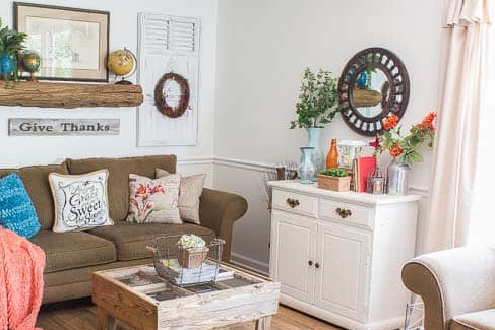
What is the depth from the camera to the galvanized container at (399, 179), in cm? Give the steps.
Edge pixels: (399, 161), (396, 195)
True span across the line of sight ≈ 20.7 cm
Span in the image = √((399 − 396)² + (195 − 161)²) = 34 px
Focal length ≈ 690 px
Depth = focal length × true span / span in the image = 690 × 20.7 / 34 = 420.1 cm
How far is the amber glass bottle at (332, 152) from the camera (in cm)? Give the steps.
Edge pixels: (332, 138), (331, 169)
True span across the line of sight ≈ 19.9 cm
Span in the image = √((332 − 331)² + (169 − 138)²) = 31 px
Depth = focal length × true span / span in the image = 690 × 19.9 / 31 = 442.9 cm
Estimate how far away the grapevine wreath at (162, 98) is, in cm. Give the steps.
Edge pixels: (172, 72), (172, 118)
True span across the line of sight ≈ 37.8 cm
Span in the image = 118 − 72 = 46 px
Depth = focal length × true span / span in the image = 690 × 37.8 / 46 = 567.0 cm
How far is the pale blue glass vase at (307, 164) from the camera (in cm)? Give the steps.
Edge pixels: (307, 146), (307, 183)
True span across the line of sight ≈ 24.8 cm
Span in the image = 183 − 146 = 37 px
Depth = focal length × true span / span in the image = 690 × 24.8 / 37 = 462.5 cm
